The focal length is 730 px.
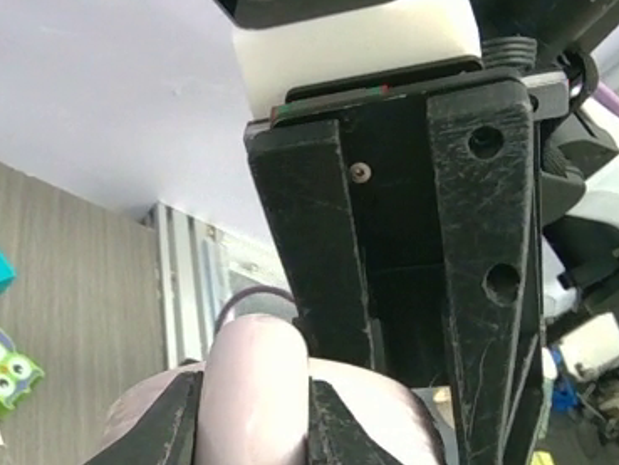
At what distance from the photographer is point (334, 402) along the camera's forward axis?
0.119m

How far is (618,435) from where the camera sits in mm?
3050

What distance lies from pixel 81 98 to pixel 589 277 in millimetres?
482

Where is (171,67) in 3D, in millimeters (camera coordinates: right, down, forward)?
(-133, -156, 700)

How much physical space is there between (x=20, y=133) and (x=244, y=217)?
0.272 meters

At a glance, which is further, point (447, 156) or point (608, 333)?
point (608, 333)

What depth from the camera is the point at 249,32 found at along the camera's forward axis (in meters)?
0.184

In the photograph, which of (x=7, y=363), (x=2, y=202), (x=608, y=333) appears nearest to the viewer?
(x=7, y=363)

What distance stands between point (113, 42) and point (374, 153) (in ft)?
1.793

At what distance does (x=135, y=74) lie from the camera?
695mm

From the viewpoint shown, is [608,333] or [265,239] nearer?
[265,239]

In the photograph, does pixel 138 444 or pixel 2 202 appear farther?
pixel 2 202

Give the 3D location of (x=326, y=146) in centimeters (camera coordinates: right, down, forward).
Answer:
(0.3, -1.9, 17.1)

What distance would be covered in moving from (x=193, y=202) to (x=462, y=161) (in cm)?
68.3

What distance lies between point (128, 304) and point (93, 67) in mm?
224

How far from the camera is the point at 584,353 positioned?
318.4 cm

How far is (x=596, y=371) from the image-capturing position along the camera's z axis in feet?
10.353

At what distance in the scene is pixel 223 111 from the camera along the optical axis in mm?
750

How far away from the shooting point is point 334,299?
18.0 centimetres

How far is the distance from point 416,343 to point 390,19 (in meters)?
0.086

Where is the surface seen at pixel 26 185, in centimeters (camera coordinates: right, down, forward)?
(-27.3, -4.5, 68.5)

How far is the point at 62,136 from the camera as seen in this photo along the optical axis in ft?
2.376

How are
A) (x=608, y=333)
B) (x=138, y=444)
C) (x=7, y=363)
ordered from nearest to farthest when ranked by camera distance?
(x=138, y=444) < (x=7, y=363) < (x=608, y=333)
